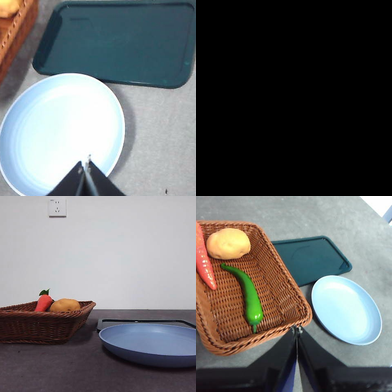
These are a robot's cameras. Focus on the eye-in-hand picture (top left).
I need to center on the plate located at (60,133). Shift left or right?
left
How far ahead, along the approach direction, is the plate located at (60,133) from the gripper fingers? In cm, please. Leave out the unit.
25.0
